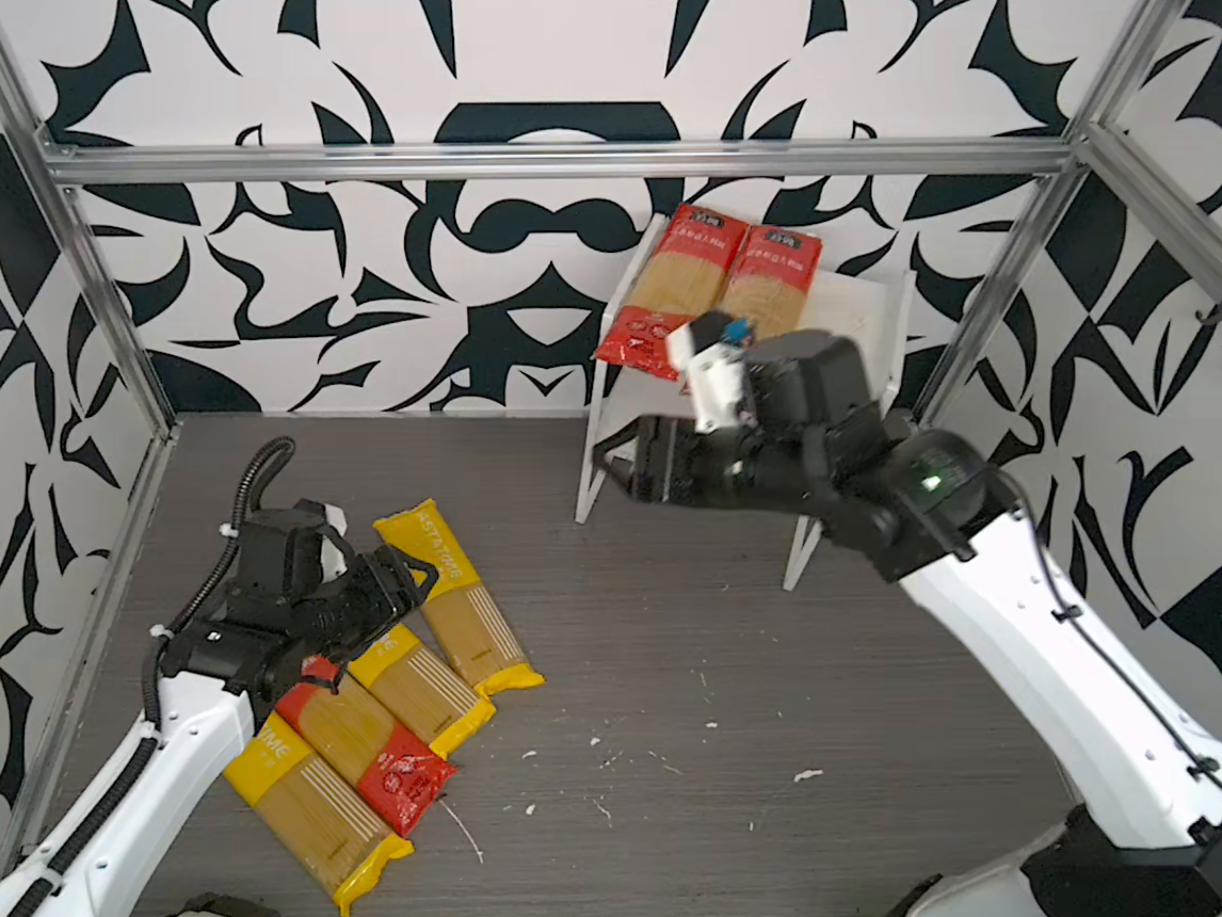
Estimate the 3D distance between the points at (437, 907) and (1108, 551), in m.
0.834
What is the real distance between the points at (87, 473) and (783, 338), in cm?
94.1
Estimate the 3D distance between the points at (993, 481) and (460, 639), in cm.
64.4
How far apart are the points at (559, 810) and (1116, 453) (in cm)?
72.9
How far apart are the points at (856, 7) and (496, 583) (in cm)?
76.1
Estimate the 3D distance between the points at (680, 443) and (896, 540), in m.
0.167
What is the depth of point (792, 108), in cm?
93.2
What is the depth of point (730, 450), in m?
0.568
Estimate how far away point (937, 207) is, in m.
1.034
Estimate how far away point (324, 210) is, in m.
1.021
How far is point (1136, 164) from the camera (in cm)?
85.8
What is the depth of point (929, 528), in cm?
44.4
